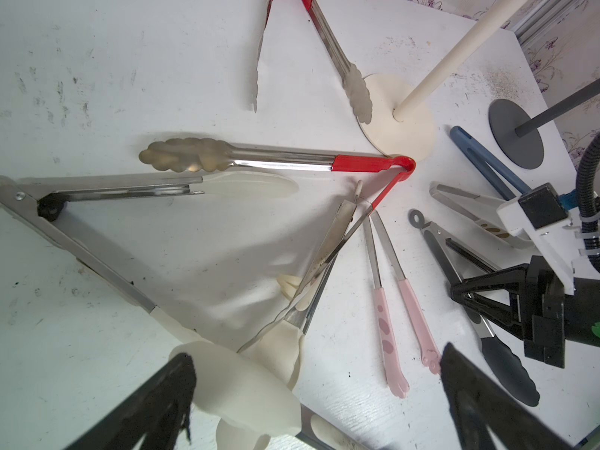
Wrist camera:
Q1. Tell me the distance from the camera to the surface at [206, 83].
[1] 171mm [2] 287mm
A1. 2

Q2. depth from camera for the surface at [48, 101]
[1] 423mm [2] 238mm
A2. 2

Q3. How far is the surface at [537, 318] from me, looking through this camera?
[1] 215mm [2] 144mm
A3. 1

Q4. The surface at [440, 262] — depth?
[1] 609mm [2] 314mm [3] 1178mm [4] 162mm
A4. 2

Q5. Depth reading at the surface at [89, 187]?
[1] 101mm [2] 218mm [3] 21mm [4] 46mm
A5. 2

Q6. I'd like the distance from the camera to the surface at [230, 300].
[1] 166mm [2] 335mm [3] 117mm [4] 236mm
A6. 4

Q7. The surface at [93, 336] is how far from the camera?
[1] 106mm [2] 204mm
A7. 2

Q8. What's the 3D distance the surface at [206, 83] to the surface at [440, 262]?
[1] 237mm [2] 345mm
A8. 2

